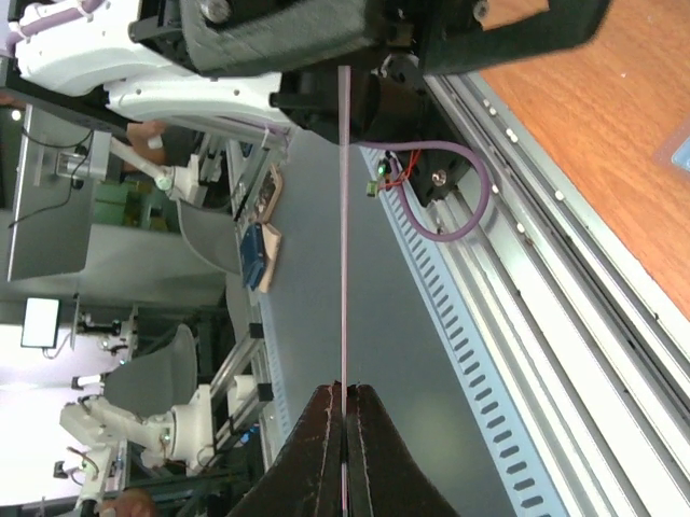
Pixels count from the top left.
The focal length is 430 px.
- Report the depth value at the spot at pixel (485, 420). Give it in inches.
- roughly 13.0in
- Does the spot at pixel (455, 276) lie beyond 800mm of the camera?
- no
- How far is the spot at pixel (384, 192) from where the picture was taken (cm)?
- roughly 48.2cm
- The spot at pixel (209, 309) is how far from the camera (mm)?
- roughly 3412mm
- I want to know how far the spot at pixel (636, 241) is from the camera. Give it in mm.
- roughly 253mm
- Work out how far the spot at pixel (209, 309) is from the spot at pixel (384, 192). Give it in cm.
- roughly 317.5cm
